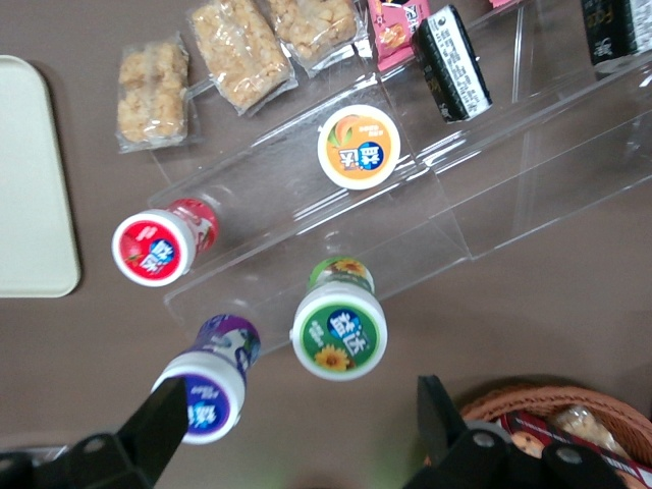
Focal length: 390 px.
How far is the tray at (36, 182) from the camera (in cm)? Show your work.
Actual size ≈ 25.7 cm
Opposite edges: (40, 73), (40, 297)
Size in the image = 297 - 73 = 224 px
Depth = focal length × actual size / size in the image = 390 × 25.7 / 224 = 44.7 cm
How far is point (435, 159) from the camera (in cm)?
41.7
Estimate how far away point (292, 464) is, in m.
0.521
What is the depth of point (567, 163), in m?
0.412
